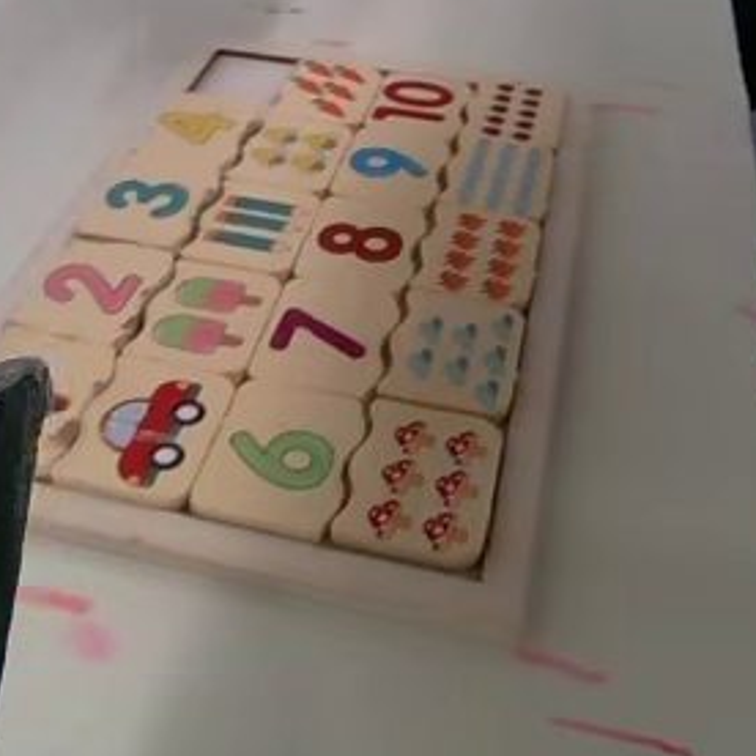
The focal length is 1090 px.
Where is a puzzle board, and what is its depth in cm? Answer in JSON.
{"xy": [297, 305], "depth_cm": 25.3}
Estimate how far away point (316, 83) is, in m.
0.334
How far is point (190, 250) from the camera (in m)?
0.269
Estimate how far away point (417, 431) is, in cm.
22.2
